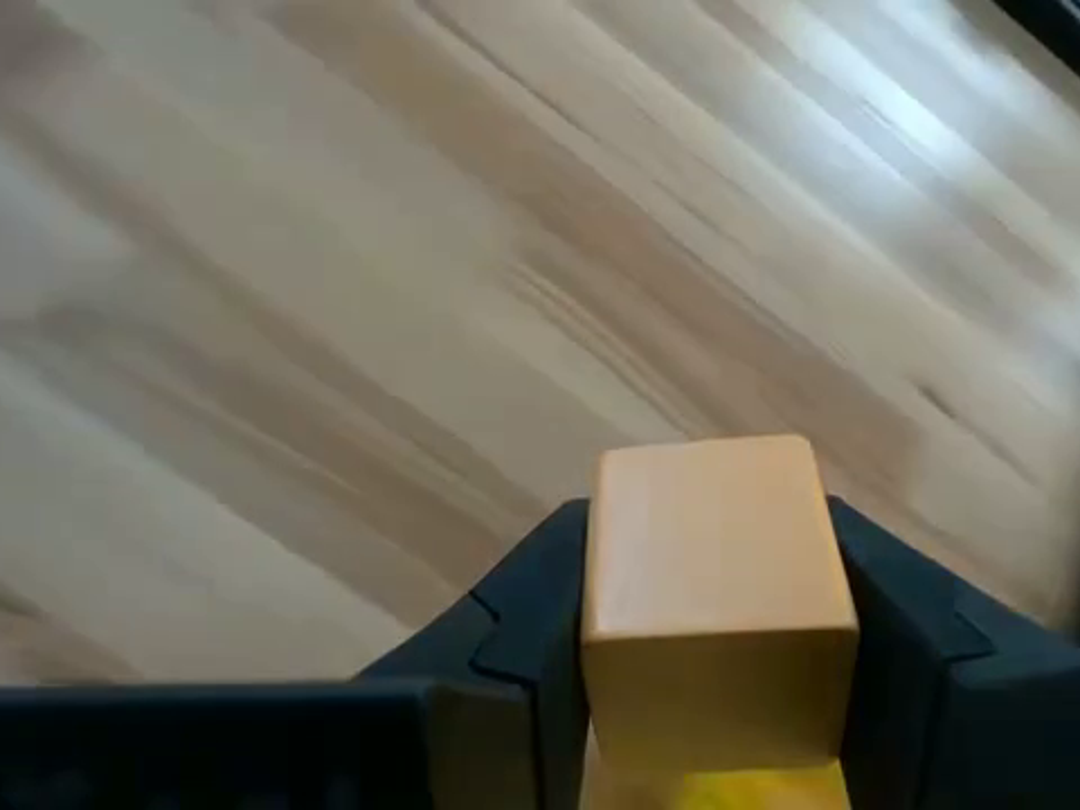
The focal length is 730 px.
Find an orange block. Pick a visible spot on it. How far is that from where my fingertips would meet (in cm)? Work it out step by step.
Where the fingertips would meet: at (696, 531), depth ≈ 10.9 cm
Orange block: at (718, 617), depth ≈ 7.6 cm
Forward = object depth − fingertip depth = 7.6 − 10.9 = -3.3 cm
Right of the fingertips ≈ -0.1 cm
Down from the fingertips ≈ 0.3 cm
Distance = √(forward² + right² + down²) = √((-3.3)² + (-0.1)² + 0.3²) = 3.3 cm
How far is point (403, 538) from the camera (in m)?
0.22
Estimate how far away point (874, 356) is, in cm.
29.5
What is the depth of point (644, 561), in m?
0.08
